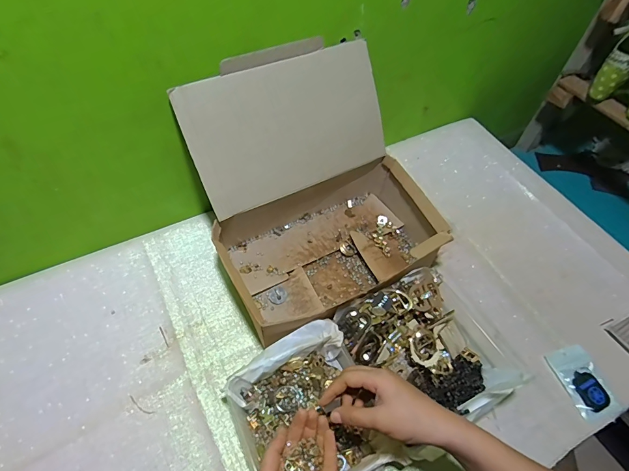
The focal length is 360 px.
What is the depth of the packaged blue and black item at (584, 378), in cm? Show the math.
Endpoints: (563, 348), (609, 419)
True size ≈ 12.6 cm
Apparent size = √((609 - 563)² + (419 - 348)²) = 85 px
Depth = focal length · true size / apparent size = 360 · 12.6 / 85 = 53.4 cm
